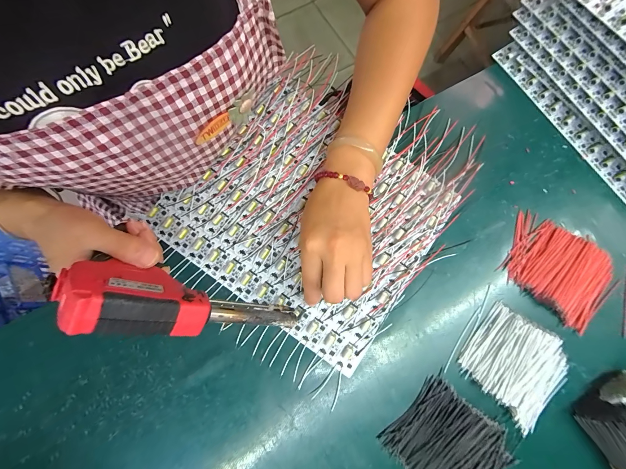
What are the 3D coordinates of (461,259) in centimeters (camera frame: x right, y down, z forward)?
(17.1, 2.9, 30.9)

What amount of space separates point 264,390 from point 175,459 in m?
0.11

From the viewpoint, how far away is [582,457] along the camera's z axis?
268 millimetres

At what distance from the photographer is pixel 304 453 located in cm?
27.0

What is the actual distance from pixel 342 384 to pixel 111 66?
335 millimetres

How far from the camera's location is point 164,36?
0.18 meters

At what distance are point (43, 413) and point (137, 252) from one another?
23.3 cm

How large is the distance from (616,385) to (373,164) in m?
0.33

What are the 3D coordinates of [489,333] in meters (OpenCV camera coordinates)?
(0.194, 0.108, 0.292)

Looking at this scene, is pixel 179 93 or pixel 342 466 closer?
pixel 179 93

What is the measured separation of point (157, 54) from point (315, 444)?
0.37 m

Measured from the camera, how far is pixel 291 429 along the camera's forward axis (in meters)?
0.27

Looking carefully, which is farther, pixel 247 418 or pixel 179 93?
pixel 247 418

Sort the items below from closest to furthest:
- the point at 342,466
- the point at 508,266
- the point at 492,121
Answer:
the point at 342,466, the point at 508,266, the point at 492,121

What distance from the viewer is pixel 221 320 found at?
0.703ft

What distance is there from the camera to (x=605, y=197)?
0.33 meters

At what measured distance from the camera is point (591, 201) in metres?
0.32

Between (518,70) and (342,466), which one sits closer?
(342,466)

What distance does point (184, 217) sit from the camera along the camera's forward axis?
31.2 centimetres

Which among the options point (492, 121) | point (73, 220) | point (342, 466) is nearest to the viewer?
point (73, 220)

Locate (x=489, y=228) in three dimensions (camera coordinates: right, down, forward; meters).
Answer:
(0.209, -0.007, 0.317)

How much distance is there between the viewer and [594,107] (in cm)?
32.0

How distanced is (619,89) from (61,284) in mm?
564
